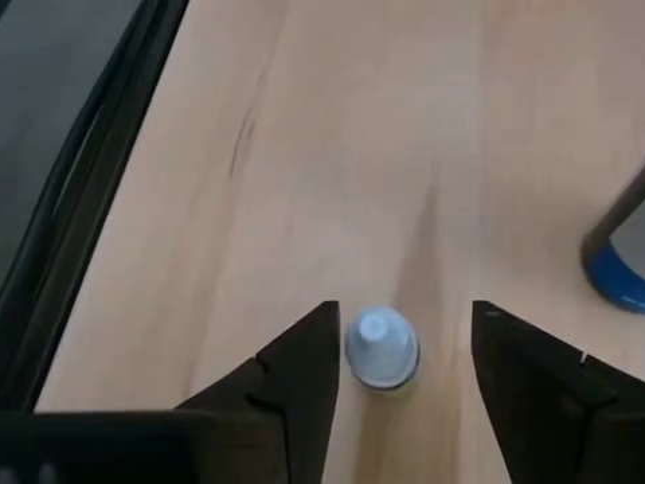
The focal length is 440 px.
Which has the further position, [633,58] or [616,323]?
[633,58]

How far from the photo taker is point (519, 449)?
0.075m

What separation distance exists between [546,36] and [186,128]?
0.157 m

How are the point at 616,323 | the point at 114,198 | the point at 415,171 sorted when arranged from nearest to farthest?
the point at 616,323 → the point at 415,171 → the point at 114,198

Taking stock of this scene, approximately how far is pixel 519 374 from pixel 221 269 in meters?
0.109

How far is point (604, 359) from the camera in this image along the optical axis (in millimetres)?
118

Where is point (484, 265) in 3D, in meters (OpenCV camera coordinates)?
(0.053, 0.008, 0.138)

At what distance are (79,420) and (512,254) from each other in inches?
5.11

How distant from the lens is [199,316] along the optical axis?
15.1cm

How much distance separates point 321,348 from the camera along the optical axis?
82 millimetres

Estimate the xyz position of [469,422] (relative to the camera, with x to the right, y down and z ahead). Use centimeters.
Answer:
(4.2, 5.1, 11.9)

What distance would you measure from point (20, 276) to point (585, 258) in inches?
7.64

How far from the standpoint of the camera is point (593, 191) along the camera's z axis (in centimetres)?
14.0

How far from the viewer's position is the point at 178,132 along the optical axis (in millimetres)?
191

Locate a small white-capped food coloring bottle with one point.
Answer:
[382, 348]

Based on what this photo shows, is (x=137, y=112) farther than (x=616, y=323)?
Yes

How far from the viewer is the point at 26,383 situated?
0.151 m

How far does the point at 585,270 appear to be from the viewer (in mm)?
130
